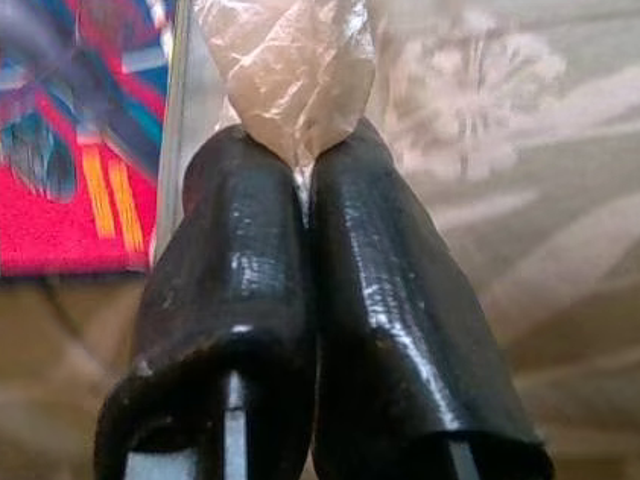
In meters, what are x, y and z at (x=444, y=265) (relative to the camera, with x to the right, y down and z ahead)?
(0.014, 0.003, 0.071)

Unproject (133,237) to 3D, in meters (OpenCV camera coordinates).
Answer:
(-0.055, -0.001, 0.180)

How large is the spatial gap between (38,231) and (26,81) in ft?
0.174

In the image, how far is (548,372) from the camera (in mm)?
188

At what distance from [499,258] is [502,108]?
4.7cm

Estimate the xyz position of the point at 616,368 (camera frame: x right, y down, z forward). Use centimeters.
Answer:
(8.6, 3.7, 18.7)

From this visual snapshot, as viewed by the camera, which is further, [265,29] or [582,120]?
[582,120]

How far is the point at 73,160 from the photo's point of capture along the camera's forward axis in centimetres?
18.7

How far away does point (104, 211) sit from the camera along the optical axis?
0.182 m

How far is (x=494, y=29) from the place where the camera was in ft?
0.660

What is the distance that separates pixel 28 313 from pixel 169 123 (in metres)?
0.073

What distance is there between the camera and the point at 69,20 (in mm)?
203

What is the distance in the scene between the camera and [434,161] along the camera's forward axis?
0.625ft

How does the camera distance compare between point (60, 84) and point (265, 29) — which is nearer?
point (265, 29)

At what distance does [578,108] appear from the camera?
0.189 m

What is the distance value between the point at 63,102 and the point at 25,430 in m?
0.107

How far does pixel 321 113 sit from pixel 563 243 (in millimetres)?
124

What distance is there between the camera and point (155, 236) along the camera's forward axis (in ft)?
0.599

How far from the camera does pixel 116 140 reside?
188mm

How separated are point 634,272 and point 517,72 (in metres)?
0.069

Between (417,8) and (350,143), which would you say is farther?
(417,8)
